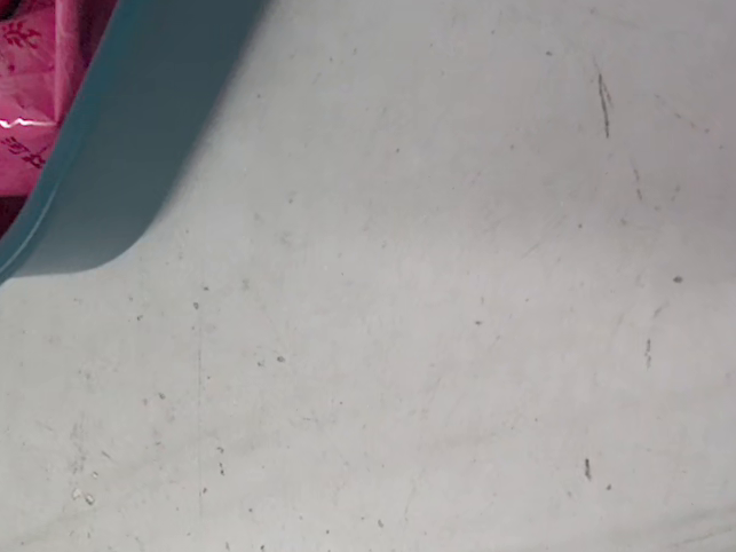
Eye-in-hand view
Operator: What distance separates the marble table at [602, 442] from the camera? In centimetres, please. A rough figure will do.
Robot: Along the camera's viewing axis, the marble table at [602, 442] is 19 centimetres out.
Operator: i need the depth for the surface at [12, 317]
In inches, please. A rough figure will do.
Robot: Seen from the camera, the surface at [12, 317] lies at a depth of 10 inches.
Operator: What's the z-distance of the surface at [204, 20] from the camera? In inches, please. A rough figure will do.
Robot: The depth of the surface at [204, 20] is 8 inches.
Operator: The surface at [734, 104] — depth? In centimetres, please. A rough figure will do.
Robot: The distance from the camera to the surface at [734, 104] is 19 centimetres.
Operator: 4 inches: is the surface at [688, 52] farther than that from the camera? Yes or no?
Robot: Yes.
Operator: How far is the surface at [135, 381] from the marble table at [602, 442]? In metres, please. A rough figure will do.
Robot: The estimated distance from the marble table at [602, 442] to the surface at [135, 381] is 0.14 metres.
